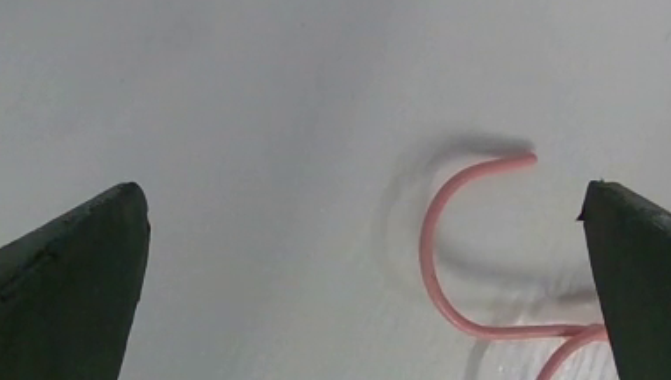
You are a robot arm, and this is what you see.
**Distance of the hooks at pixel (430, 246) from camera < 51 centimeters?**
yes

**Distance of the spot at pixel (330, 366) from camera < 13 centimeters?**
no

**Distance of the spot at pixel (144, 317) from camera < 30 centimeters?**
yes

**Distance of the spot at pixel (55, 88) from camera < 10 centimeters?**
no

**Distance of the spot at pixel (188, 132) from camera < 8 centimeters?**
no

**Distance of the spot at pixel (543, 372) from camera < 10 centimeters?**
no

